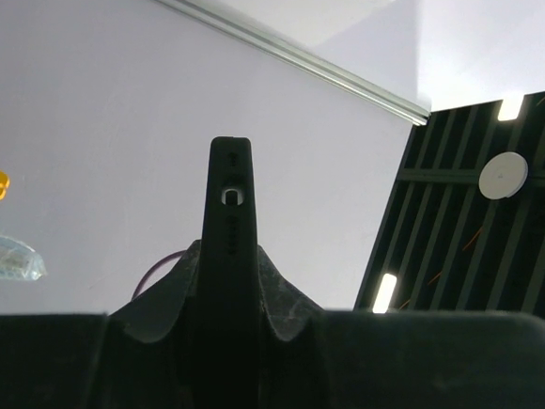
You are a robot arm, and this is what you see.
Distance of point <39, 104> from the lens in centimetres? Reply in plain English.
=> The camera sees point <39, 104> at a depth of 71.3 cm.
Which is the closer of the two, point <483, 281> or point <141, 227>? Reply in plain English.
=> Between point <483, 281> and point <141, 227>, the lens is nearest to point <141, 227>.
How far off is point <141, 227> from point <483, 281> in centimetres? Reply in plain English.
=> The straight-line distance between point <483, 281> and point <141, 227> is 191.5 cm.
I'm trying to figure out if point <443, 115> or point <320, 86> is closer to the camera. Which? Reply in plain English.
=> Between point <320, 86> and point <443, 115>, the nearer to the camera turns out to be point <320, 86>.
